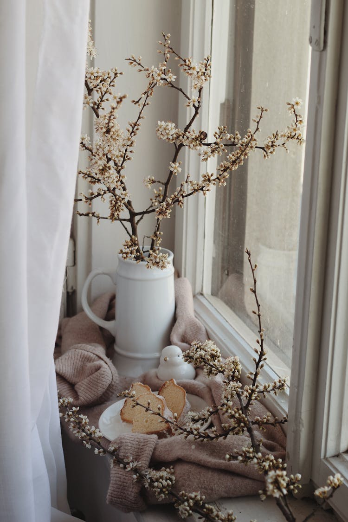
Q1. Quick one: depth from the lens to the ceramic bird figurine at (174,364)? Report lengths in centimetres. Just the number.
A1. 140.9

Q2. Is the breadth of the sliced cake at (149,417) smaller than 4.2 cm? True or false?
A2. false

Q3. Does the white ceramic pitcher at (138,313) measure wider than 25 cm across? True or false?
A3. false

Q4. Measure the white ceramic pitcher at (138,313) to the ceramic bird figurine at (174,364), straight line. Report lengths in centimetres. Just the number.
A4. 10.4

